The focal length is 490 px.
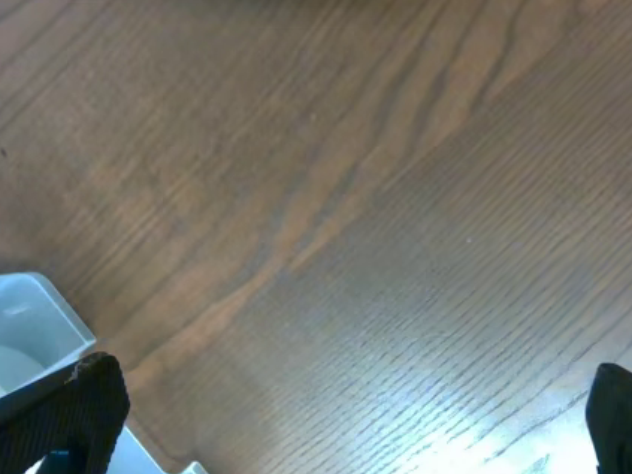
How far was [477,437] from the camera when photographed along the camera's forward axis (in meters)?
0.287

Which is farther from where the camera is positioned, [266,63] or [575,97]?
[266,63]

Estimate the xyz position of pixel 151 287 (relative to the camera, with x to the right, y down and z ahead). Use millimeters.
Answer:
(-104, 32, 319)

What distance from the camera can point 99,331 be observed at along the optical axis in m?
0.331

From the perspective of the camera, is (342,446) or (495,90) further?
(342,446)

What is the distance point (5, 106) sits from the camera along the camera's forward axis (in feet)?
1.065

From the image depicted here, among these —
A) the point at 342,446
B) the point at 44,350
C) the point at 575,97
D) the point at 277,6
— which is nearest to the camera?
the point at 575,97

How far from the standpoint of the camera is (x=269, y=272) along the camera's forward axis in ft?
0.989

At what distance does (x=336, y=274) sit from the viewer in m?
0.293

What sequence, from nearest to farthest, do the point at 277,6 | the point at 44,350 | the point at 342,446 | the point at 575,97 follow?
the point at 575,97
the point at 277,6
the point at 342,446
the point at 44,350

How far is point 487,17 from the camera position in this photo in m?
0.257

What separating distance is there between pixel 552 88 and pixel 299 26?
14.7 centimetres

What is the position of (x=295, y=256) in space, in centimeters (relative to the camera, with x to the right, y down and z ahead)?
(-1.2, 1.2, 29.7)

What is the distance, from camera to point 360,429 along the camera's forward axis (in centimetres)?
30.2

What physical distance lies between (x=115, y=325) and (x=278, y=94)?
18.3cm

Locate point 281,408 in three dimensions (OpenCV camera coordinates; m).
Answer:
(-0.021, 0.108, 0.311)

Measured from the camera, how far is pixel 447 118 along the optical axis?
26.8 centimetres

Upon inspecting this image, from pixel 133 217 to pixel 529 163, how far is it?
0.242m

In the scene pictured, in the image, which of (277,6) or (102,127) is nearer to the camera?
(277,6)

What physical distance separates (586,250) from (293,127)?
0.596 ft

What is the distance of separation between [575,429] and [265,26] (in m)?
0.298

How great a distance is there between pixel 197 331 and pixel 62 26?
0.689 ft

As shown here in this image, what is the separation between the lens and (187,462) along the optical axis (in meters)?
0.329
